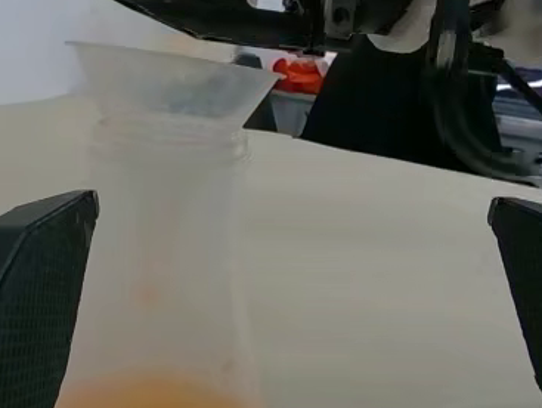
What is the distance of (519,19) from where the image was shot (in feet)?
0.714

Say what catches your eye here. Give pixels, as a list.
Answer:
- frosted bottle [169,311]
- funnel [169,83]

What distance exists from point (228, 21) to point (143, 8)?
2.8 cm

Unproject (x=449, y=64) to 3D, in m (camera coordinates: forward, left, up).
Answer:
(0.157, -0.048, 0.038)

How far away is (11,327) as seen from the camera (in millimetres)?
66

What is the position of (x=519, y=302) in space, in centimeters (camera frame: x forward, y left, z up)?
(9.3, -3.9, -1.5)

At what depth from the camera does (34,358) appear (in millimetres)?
73

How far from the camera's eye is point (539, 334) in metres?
0.086

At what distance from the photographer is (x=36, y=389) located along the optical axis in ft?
0.241

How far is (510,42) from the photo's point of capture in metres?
0.230

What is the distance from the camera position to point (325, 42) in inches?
7.76

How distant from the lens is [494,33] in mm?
227
